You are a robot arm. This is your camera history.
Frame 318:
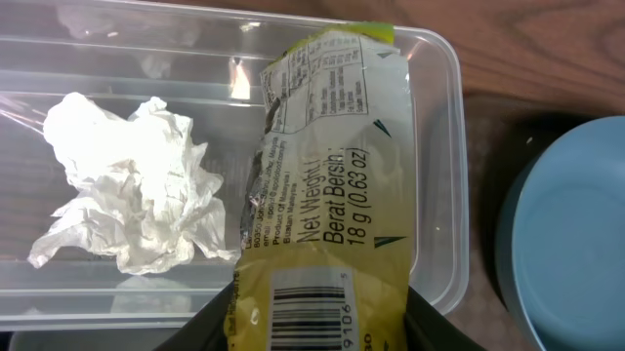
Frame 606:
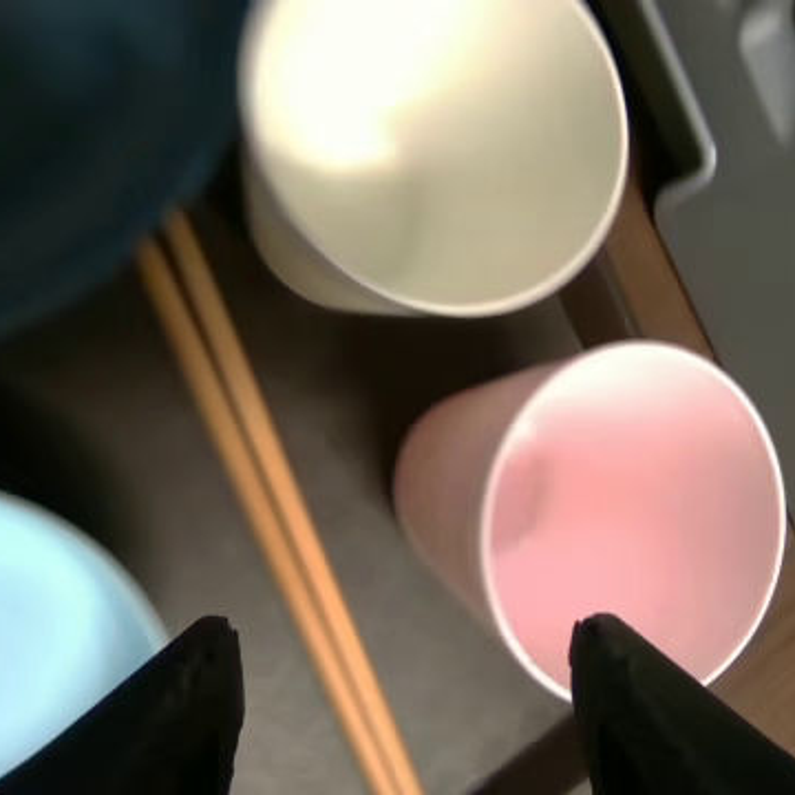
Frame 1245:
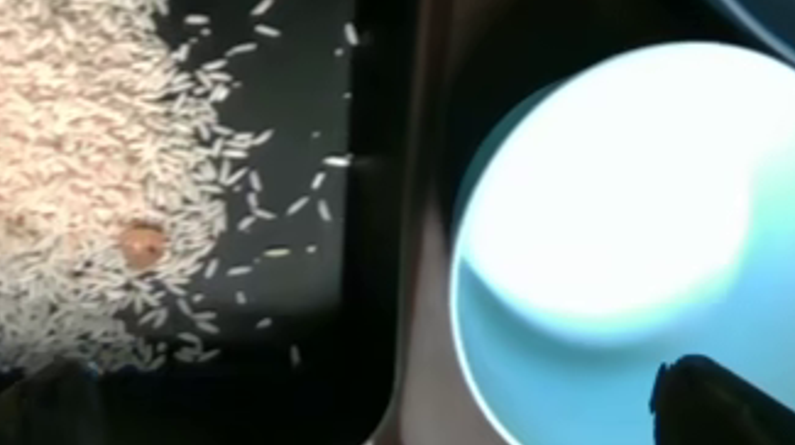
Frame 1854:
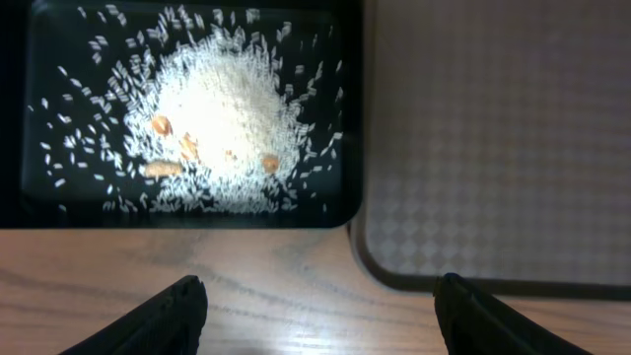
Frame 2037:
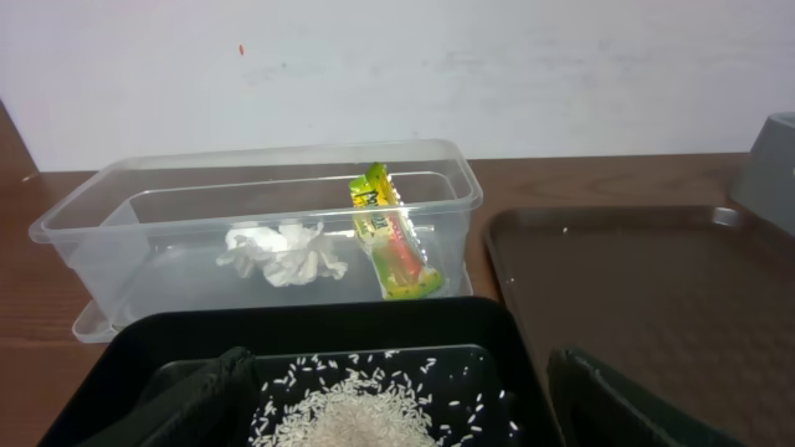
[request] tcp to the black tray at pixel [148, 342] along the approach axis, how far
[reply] The black tray at pixel [148, 342] is 0.148 m ahead.
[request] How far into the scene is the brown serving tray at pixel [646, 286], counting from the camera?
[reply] Estimated at 0.357 m.
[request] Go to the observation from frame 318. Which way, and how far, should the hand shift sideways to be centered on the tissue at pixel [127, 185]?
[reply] About 0.106 m to the left.
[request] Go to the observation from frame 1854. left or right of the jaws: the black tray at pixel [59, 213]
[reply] Left, I think.
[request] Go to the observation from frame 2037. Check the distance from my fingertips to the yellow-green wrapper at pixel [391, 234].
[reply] Something like 0.215 m.
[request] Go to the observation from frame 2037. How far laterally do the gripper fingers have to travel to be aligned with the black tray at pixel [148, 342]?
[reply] Just about 0.180 m to the left.
